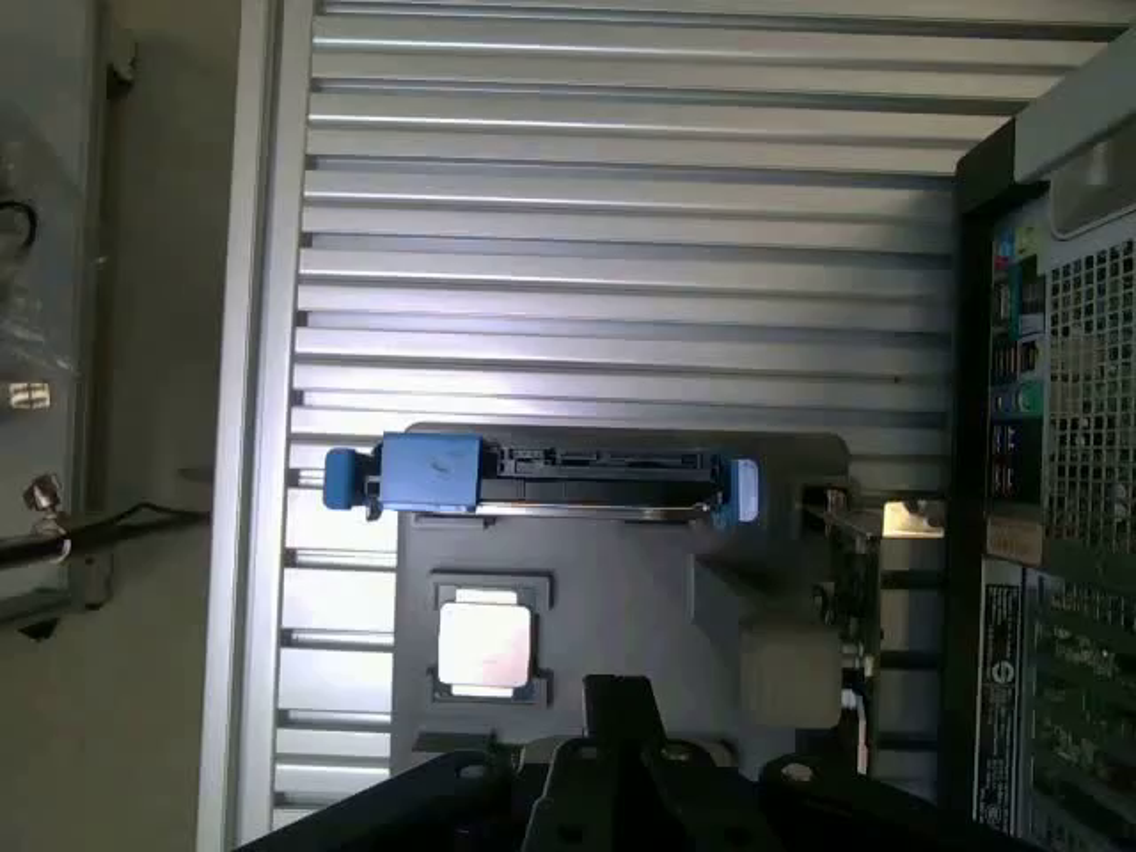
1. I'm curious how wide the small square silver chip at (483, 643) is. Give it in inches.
Somewhere near 1.7 inches.
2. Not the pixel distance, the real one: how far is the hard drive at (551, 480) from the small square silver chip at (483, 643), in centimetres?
I get 15.7 centimetres.
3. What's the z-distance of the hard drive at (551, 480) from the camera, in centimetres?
That's 18.8 centimetres.
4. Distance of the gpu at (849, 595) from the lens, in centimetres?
Around 27.6 centimetres.
